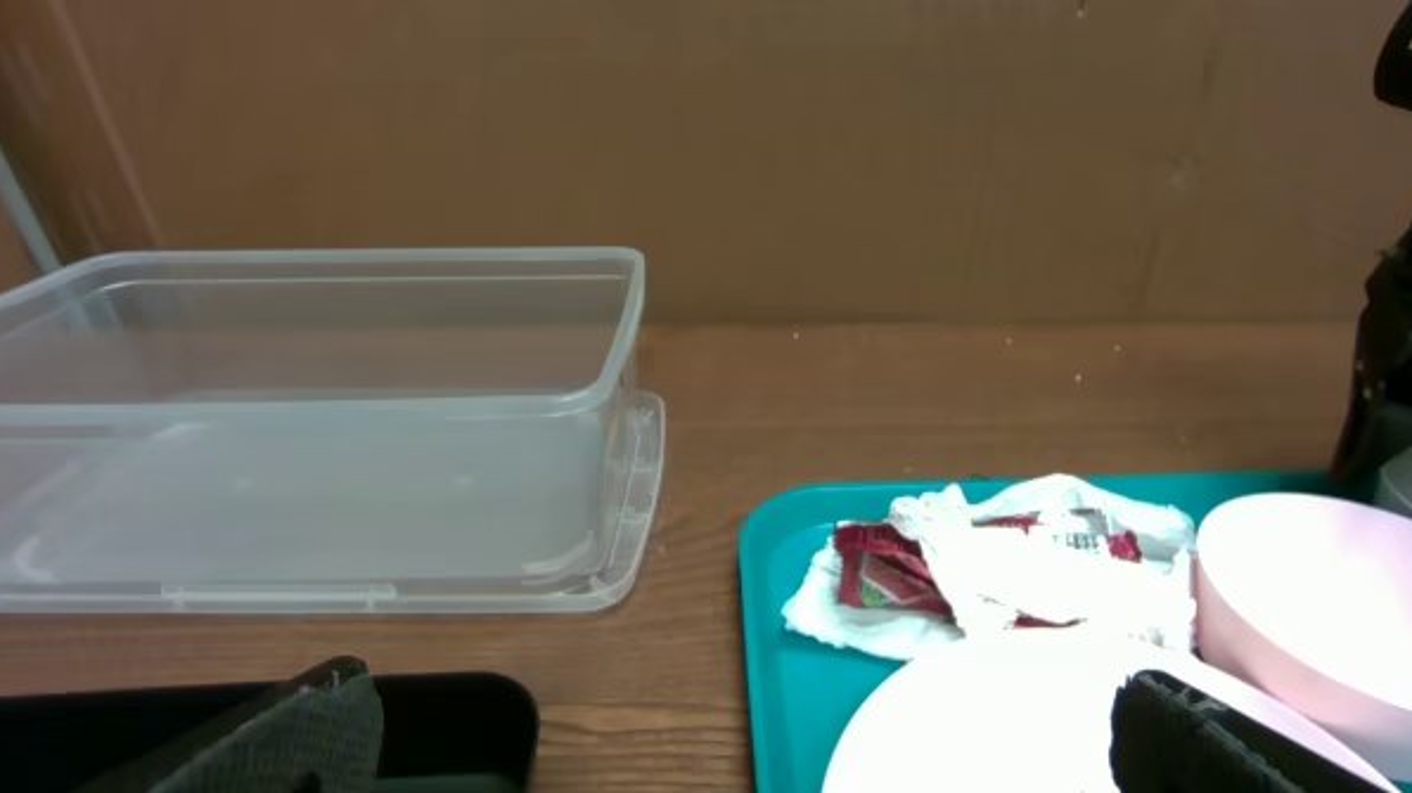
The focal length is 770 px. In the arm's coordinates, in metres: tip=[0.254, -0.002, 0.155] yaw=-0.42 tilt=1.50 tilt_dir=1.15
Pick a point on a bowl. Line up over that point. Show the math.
Bowl: at (1351, 602)
Where the gripper would land: below the image
Error right in the image ≈ 0.257 m
Error up in the image ≈ 0.176 m
Image right, in the arm's axes = (cos(yaw), sin(yaw)) = (cos(-0.42), sin(-0.42)) = (0.913, -0.408)
Image up, in the arm's axes = (-sin(yaw), cos(yaw)) = (0.408, 0.913)
Move = error right × image right + error up × image up = 0.257 × (0.913, -0.408) + 0.176 × (0.408, 0.913) = (0.306, 0.056) m
Goal = tip + move = (0.254, -0.002) + (0.306, 0.056) = (0.560, 0.054) m
Distance to move = √(0.306² + 0.056²) = 0.311 m
Lined up to begin with (within 0.02 m)? 0.311 ≥ 0.02, so no
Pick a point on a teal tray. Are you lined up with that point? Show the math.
Teal tray: at (813, 678)
Where the gripper would land: below the image
Error right in the image ≈ 0.027 m
Error up in the image ≈ 0.147 m
Image right, in the arm's axes = (cos(yaw), sin(yaw)) = (cos(-0.42), sin(-0.42)) = (0.913, -0.408)
Image up, in the arm's axes = (-sin(yaw), cos(yaw)) = (0.408, 0.913)
Move = error right × image right + error up × image up = 0.027 × (0.913, -0.408) + 0.147 × (0.408, 0.913) = (0.085, 0.123) m
Goal = tip + move = (0.254, -0.002) + (0.085, 0.123) = (0.339, 0.121) m
Distance to move = √(0.085² + 0.123²) = 0.150 m
Lined up (within 0.02 m)? 0.150 ≥ 0.02, so no
